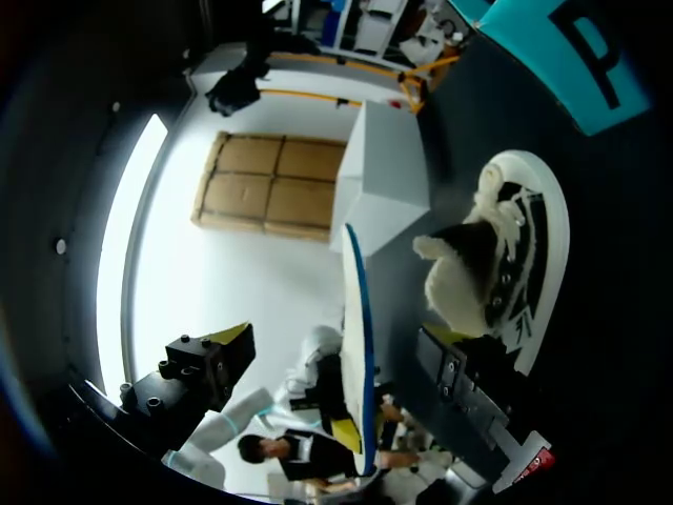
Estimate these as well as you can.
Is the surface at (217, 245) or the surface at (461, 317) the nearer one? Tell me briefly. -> I'd say the surface at (461, 317).
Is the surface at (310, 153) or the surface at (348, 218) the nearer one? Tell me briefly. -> I'd say the surface at (348, 218).
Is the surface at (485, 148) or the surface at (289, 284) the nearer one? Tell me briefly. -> I'd say the surface at (485, 148).
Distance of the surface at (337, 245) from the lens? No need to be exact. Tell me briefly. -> 68 cm from the camera.
